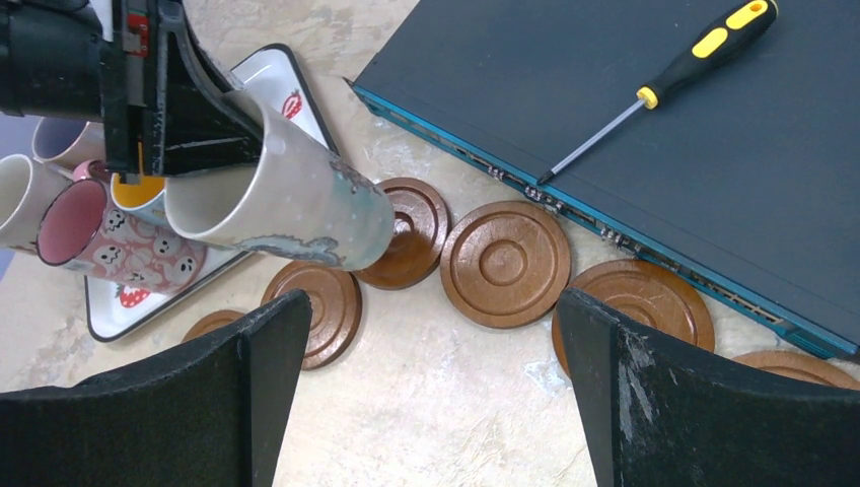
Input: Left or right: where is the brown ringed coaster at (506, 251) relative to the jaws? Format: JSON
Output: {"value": "right"}
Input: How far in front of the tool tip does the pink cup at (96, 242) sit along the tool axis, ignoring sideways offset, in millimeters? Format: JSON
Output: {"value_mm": 163}
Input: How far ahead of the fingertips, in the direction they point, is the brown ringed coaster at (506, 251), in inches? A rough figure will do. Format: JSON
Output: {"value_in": 6}
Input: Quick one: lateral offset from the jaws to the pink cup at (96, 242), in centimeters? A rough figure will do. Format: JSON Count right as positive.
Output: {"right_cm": -30}
